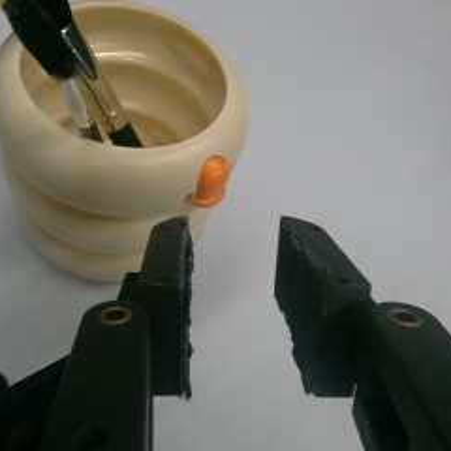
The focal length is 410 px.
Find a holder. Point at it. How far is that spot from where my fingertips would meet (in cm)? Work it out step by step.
Where the fingertips would meet: pixel (234, 252), depth ≈ 11.4 cm
Holder: pixel (111, 160), depth ≈ 13.7 cm
Forward = object depth − fingertip depth = 13.7 − 11.4 = 2.3 cm
Right of the fingertips ≈ -3.9 cm
Down from the fingertips ≈ -2.9 cm
Total distance = √(forward² + right² + down²) = √(2.3² + (-3.9)² + (-2.9)²) = 5.4 cm
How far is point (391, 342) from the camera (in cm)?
6.4
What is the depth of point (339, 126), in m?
0.320
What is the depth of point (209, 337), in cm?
21.7
